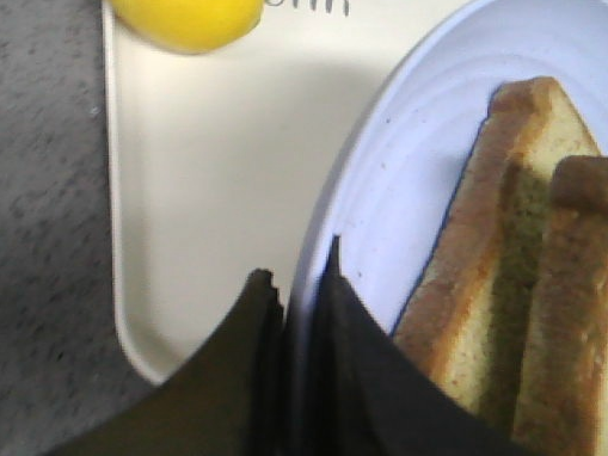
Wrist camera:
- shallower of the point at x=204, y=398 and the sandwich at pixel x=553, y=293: point at x=204, y=398
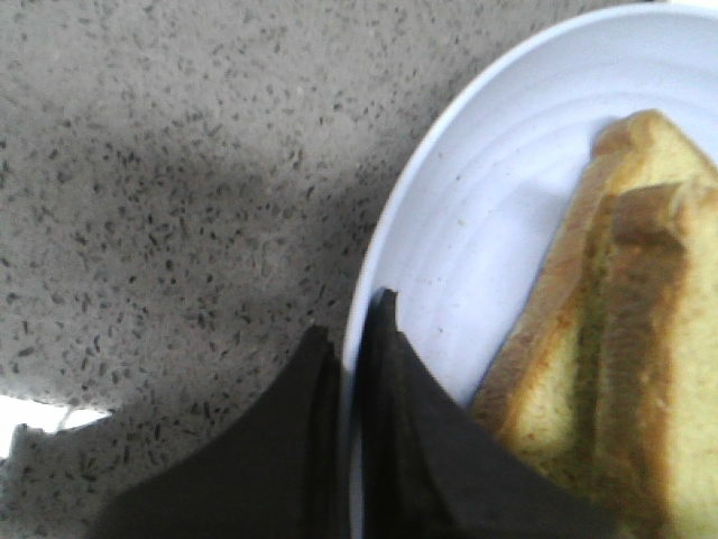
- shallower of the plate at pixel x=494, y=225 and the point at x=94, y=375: point at x=94, y=375
